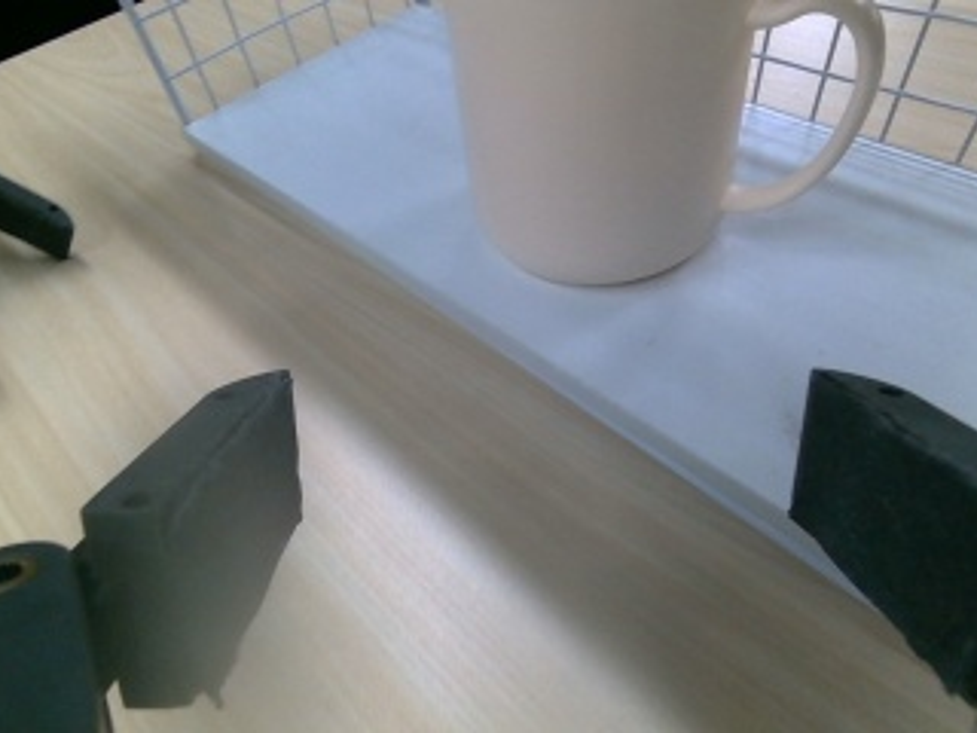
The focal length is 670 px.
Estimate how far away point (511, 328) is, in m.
0.204
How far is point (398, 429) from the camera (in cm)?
20.4
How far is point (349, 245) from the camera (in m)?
0.251
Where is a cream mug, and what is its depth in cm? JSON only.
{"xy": [606, 138], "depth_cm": 17.1}
